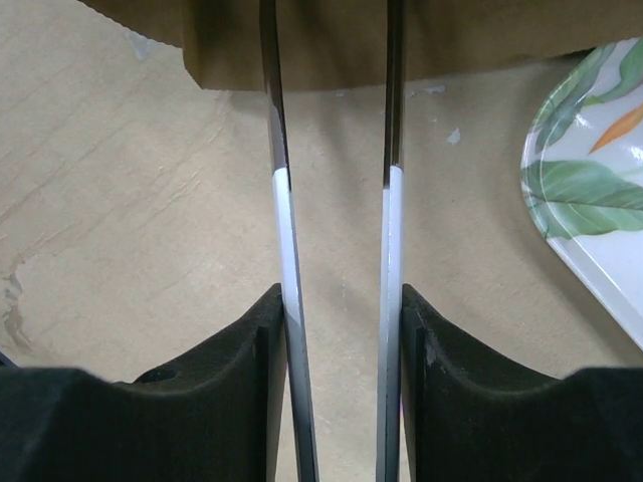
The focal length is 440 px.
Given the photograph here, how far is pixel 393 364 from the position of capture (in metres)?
0.13

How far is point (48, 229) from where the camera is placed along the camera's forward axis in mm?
227

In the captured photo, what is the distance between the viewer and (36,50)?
220 millimetres

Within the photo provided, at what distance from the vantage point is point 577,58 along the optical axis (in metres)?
0.17

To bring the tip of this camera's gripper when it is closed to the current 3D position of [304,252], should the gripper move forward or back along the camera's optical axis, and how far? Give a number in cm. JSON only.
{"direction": "forward", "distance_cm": 5.3}

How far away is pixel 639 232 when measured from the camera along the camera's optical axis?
0.17 meters

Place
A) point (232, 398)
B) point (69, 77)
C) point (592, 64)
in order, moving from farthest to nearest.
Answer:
point (69, 77)
point (592, 64)
point (232, 398)

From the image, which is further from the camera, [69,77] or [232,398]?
[69,77]

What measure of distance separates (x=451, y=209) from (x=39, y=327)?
0.22 metres

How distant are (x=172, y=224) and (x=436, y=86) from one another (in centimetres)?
13.8

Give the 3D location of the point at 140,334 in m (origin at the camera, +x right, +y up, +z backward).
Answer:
(-0.091, -0.047, -0.223)

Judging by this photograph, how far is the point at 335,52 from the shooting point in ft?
0.62

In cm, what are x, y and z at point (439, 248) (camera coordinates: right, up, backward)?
(5.3, -0.3, -19.0)

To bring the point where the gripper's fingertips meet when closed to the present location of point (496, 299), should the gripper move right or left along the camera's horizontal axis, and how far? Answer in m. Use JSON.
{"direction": "right", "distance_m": 0.070}

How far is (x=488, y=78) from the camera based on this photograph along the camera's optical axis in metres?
0.18

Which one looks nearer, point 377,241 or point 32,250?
point 377,241

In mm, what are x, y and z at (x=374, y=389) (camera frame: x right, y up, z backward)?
(25, -70, -202)

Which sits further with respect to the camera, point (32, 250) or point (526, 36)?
point (32, 250)

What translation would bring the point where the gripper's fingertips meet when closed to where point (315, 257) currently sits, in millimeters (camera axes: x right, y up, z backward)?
(-10, 10, -53)

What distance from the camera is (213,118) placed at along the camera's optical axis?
20.5 cm

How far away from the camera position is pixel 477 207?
0.19m

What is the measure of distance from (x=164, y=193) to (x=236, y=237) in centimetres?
4.2

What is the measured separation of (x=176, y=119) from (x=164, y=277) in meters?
0.08

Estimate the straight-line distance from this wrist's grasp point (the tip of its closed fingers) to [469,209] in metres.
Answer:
0.07

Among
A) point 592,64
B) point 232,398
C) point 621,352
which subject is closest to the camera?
point 232,398

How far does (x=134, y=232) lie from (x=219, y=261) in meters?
0.05

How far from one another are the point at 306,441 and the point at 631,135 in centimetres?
17.0
